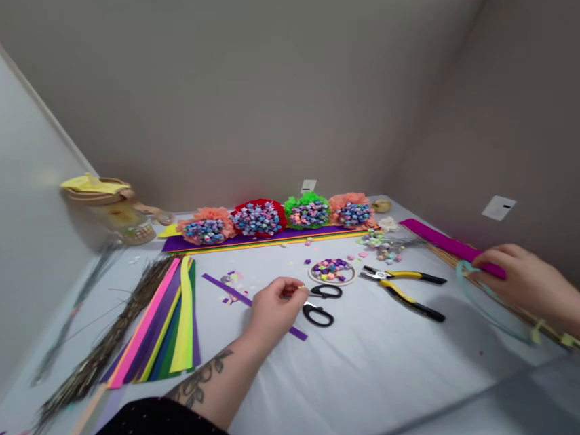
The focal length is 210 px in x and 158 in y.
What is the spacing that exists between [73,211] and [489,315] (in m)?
0.762

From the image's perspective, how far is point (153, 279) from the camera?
0.388m

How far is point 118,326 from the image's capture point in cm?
31.6

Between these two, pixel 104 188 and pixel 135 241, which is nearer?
pixel 104 188

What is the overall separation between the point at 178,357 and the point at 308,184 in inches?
21.45

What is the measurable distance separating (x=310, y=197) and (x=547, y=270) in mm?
404

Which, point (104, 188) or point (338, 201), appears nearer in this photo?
point (104, 188)

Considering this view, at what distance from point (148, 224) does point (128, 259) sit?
0.342 feet

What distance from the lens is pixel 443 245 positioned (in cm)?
49.9

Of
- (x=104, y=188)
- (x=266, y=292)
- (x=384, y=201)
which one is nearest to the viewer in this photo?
(x=266, y=292)

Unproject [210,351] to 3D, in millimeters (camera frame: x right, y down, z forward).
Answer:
(-110, 249, 298)

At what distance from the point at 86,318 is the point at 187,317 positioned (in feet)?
0.472

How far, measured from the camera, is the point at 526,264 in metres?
0.259

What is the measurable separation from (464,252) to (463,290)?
5.66 inches

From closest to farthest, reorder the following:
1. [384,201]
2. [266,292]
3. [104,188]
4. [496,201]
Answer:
[266,292]
[104,188]
[496,201]
[384,201]

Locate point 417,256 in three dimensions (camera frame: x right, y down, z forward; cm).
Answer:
(28.7, 11.7, 46.8)

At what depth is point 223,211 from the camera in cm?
47.9

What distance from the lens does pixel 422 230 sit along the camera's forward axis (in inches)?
21.65

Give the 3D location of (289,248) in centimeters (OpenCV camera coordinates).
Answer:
(0.0, 9.5, 48.4)

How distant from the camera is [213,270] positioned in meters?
0.423

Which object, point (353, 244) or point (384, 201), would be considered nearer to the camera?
point (353, 244)

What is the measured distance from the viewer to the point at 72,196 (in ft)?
1.253

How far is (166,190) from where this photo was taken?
115.2 centimetres
